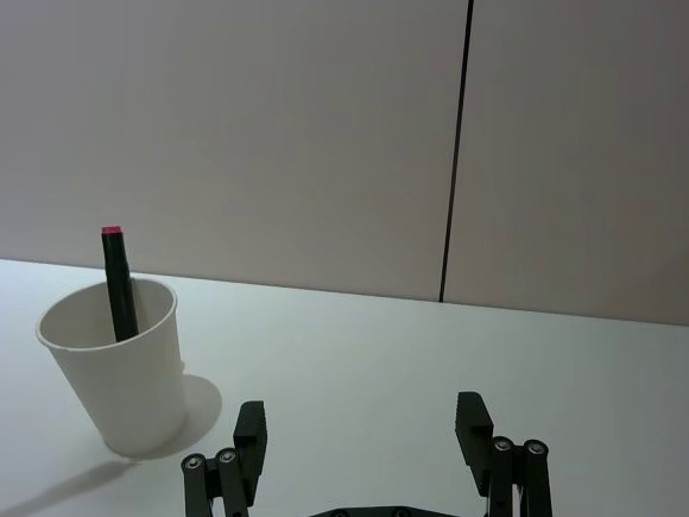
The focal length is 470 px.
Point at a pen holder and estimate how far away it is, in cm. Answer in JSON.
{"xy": [126, 383], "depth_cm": 30.9}
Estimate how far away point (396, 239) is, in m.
0.504
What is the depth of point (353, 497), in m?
0.330
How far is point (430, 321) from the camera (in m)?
0.501
